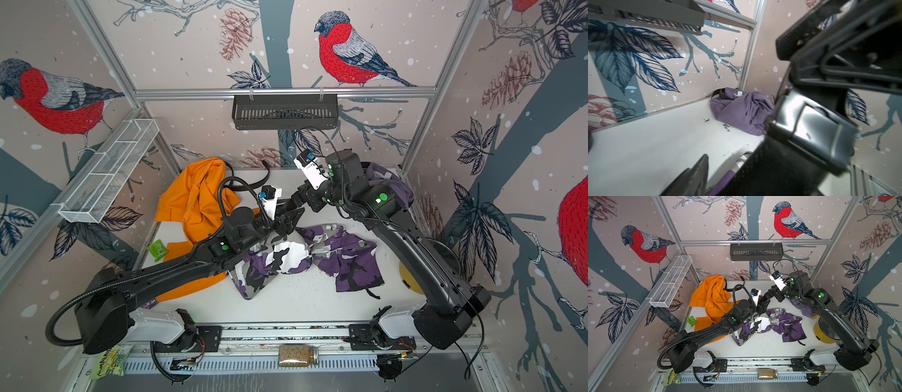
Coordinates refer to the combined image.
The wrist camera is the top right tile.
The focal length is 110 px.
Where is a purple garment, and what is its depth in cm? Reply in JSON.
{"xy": [740, 110], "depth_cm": 50.1}
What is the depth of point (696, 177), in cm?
7.2
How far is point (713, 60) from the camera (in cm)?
61.4
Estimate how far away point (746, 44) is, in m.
0.72
